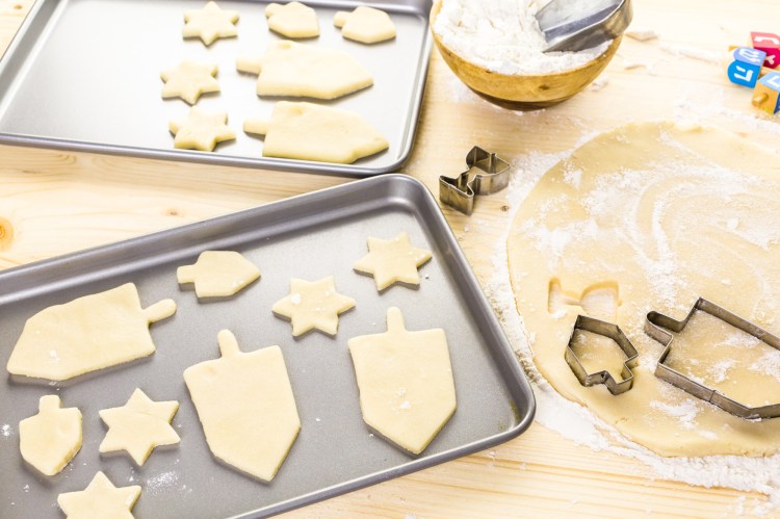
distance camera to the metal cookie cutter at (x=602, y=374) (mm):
741
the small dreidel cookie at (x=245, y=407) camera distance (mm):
743
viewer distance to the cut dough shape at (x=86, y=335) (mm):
780
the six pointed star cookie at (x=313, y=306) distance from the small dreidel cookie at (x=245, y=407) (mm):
90
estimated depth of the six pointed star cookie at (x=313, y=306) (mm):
797
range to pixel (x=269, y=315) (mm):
799
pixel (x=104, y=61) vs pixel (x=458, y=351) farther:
pixel (x=104, y=61)
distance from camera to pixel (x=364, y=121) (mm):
906
